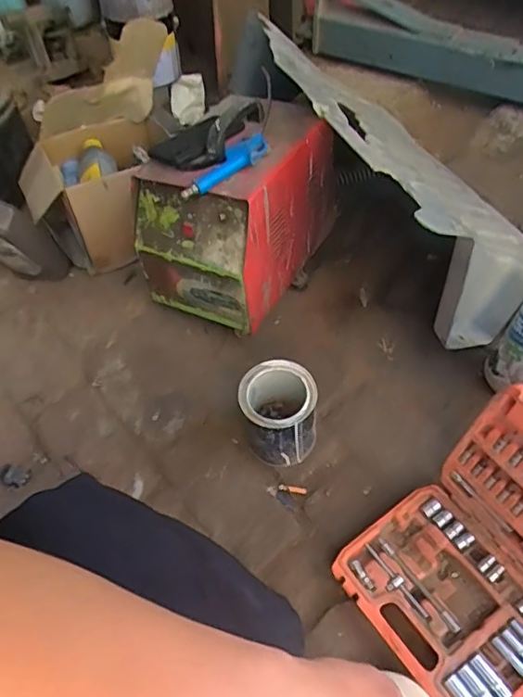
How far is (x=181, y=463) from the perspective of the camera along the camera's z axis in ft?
2.802

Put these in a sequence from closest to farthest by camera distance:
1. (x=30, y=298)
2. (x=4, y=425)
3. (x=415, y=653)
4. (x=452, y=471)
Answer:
(x=415, y=653)
(x=452, y=471)
(x=4, y=425)
(x=30, y=298)

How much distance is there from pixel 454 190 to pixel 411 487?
0.612m

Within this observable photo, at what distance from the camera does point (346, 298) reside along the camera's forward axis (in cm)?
101.8

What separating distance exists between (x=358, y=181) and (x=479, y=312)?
15.21 inches

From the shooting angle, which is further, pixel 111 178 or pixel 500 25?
pixel 500 25

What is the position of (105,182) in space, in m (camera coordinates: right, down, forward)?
(-0.280, -0.298, 1.003)

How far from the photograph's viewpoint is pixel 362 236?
115.3cm

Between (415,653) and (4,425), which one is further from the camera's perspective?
(4,425)

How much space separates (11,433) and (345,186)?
2.583 feet

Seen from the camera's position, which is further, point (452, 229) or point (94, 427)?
point (94, 427)

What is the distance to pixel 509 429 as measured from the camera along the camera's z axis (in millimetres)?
686

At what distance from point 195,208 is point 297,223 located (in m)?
0.187

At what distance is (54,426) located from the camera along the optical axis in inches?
36.68

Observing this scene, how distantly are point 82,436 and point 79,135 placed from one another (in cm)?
59.2

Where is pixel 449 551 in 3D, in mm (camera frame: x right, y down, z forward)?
(247, 267, 737)

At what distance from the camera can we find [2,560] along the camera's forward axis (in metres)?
0.270

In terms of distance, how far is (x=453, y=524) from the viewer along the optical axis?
752mm

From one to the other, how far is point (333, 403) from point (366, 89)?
893 millimetres

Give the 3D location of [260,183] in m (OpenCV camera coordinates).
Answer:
(-0.002, -0.237, 0.807)

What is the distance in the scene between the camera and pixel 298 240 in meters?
0.969

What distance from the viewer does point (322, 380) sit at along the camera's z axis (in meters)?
0.918

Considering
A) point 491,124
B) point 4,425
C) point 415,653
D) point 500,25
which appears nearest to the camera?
point 415,653
